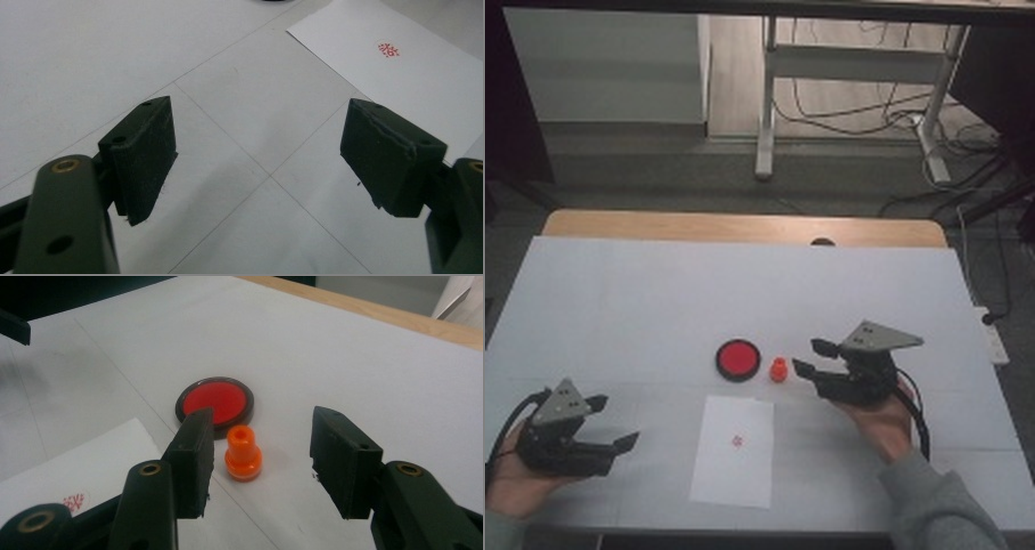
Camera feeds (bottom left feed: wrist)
The span of the small orange stamp at (243, 453) from edge to edge is 1 inch.
